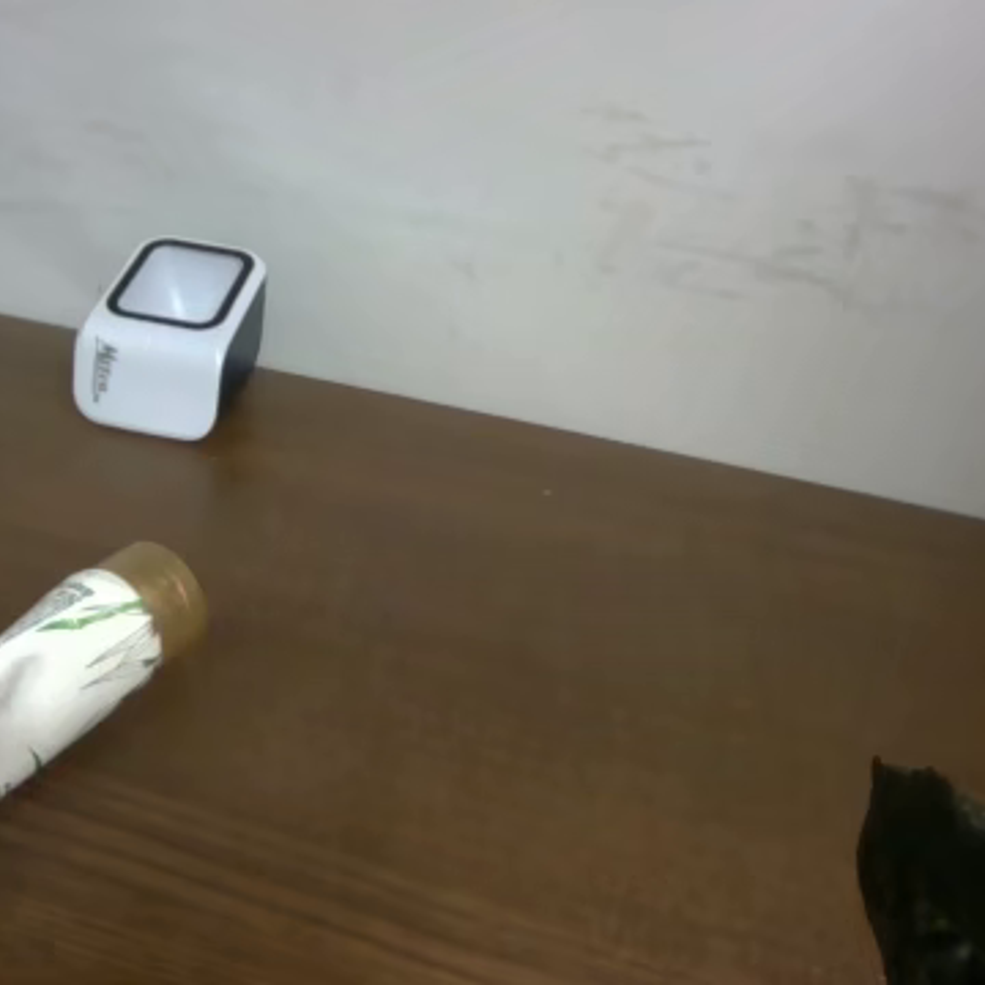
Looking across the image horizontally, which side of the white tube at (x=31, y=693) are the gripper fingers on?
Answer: Right
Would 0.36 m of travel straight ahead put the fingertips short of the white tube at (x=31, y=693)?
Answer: No
